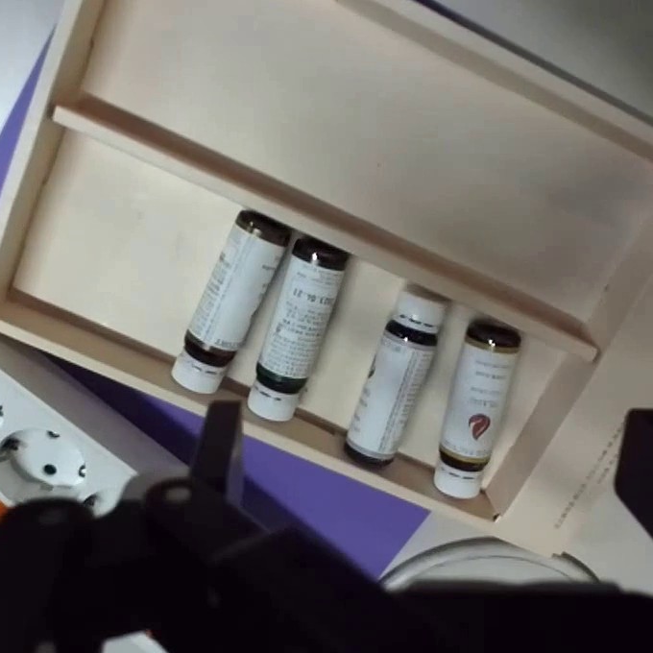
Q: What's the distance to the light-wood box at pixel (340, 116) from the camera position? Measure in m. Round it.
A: 0.29
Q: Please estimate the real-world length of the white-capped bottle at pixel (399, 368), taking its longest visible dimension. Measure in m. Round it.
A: 0.08
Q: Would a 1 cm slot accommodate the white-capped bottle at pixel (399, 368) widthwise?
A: Nope.
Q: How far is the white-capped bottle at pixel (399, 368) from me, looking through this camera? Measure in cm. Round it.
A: 30
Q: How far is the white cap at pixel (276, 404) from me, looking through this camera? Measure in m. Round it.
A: 0.31
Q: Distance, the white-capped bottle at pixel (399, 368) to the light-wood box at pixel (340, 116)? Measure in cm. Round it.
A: 11
